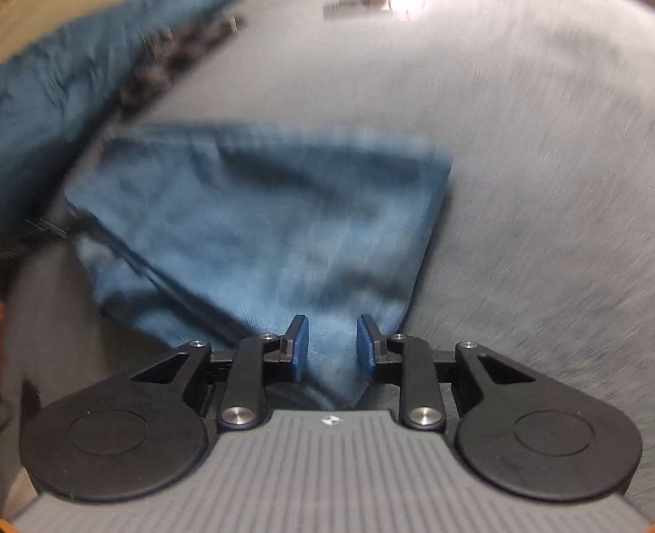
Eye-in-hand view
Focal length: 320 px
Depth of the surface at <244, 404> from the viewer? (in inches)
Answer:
2.6 in
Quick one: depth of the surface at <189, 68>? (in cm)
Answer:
47.2 cm
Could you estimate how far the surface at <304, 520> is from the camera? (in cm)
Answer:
3.6 cm
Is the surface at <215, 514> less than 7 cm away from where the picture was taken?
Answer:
yes
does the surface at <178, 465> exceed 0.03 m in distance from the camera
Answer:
yes
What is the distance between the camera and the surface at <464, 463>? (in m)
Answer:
0.045 m
